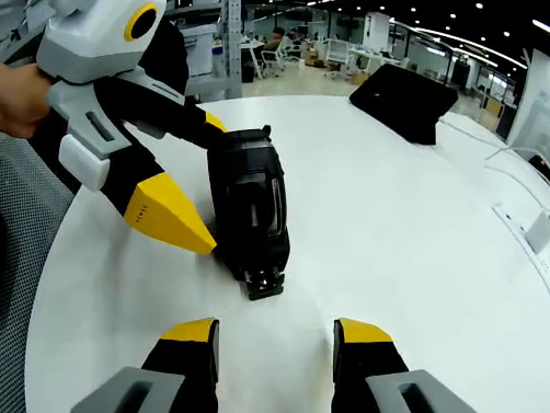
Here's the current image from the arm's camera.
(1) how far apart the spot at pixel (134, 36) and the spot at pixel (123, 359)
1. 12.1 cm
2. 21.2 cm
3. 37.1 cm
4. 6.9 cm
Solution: 2. 21.2 cm
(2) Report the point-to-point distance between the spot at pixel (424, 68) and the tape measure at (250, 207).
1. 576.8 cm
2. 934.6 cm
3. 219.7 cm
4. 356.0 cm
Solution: 1. 576.8 cm
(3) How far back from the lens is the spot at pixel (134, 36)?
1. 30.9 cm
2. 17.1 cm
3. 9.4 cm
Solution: 3. 9.4 cm
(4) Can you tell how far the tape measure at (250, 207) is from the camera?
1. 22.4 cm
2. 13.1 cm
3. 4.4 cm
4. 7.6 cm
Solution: 2. 13.1 cm
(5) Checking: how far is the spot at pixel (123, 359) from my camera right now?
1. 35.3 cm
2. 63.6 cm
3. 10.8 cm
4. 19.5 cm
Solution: 3. 10.8 cm
